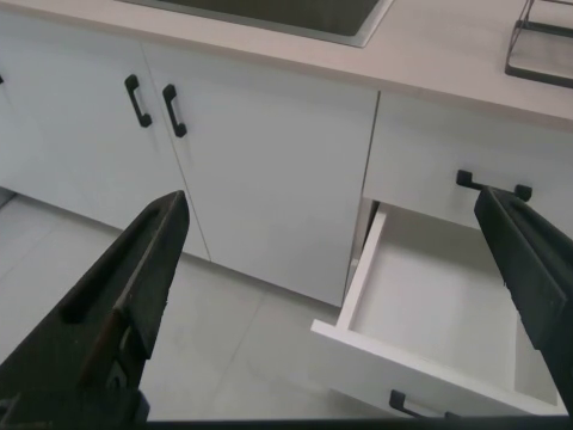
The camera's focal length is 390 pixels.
**Check which of the spot at pixel <316, 399> and the spot at pixel <510, 40> is farther from the camera.
A: the spot at pixel <510, 40> B: the spot at pixel <316, 399>**
B

**Am I right that the spot at pixel <136, 294> is closer to the camera than the spot at pixel <463, 37>, or not?
A: No B: Yes**
B

**how far is the spot at pixel <136, 294> from the spot at pixel <266, 171> in real life
A: 34.1 centimetres B: 61.5 centimetres C: 110.7 centimetres D: 199.3 centimetres**
B

**please estimate depth for the spot at pixel <266, 171>
A: 120.2 centimetres B: 69.8 centimetres**
B

**How far into the scene is the spot at pixel <22, 41>, counting from the camera?
A: 31.9 centimetres B: 69.6 centimetres**
B

